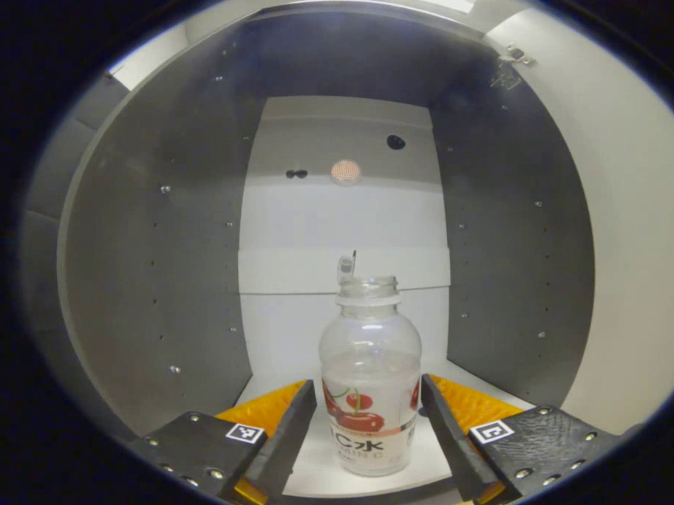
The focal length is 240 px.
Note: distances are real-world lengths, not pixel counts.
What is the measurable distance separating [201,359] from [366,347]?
7.47 inches

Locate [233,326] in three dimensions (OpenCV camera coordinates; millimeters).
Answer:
(-154, 122, 309)

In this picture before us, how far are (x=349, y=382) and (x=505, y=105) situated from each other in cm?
37.8

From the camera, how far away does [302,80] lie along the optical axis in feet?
1.17

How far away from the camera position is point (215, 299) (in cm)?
25.9

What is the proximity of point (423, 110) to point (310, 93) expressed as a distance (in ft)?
0.88

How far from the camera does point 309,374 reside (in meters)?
0.35

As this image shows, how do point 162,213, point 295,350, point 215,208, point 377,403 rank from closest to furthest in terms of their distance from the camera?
point 377,403 < point 162,213 < point 215,208 < point 295,350

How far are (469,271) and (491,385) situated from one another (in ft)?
0.69

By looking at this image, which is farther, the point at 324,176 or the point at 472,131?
the point at 324,176

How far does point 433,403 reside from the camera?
0.345 ft

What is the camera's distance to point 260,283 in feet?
1.19

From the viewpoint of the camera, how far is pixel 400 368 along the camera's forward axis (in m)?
0.11

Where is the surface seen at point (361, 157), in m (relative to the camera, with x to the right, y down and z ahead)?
(0.041, -0.203, 0.411)

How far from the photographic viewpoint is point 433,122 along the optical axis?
1.354 feet

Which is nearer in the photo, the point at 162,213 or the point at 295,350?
the point at 162,213

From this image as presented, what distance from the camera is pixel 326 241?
0.38m

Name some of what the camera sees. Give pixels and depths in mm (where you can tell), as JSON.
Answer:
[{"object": "bottle", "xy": [370, 377], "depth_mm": 109}, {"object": "cabinet door", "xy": [630, 245]}, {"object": "pale shelf floor", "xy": [316, 459]}]
